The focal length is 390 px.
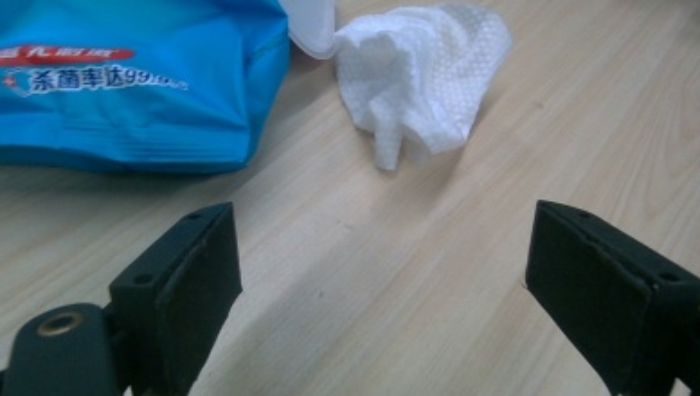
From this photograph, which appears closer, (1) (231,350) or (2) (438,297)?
(1) (231,350)

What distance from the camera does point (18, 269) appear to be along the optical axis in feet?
0.424

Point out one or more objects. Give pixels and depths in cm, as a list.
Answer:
- pack [117,72]: 12.5 cm
- wipe [423,69]: 16.1 cm

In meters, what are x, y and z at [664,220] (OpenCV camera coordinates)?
(0.163, 0.012, 0.202)

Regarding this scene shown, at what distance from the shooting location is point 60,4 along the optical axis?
0.428 feet

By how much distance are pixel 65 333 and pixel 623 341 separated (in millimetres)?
92

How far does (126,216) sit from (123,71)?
54mm

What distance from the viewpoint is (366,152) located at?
0.186 metres

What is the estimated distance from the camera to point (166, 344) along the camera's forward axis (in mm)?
64

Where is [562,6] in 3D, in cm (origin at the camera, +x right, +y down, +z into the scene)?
(16.4, -14.8, 30.3)

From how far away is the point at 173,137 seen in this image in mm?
128

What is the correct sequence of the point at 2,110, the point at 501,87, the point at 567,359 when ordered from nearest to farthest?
the point at 2,110 → the point at 567,359 → the point at 501,87

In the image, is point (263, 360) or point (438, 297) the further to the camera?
point (438, 297)

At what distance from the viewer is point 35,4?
127 millimetres

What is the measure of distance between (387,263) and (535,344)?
2.58 inches

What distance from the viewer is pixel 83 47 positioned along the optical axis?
0.414ft

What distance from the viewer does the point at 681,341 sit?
0.065m

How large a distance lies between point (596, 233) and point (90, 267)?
15.2cm
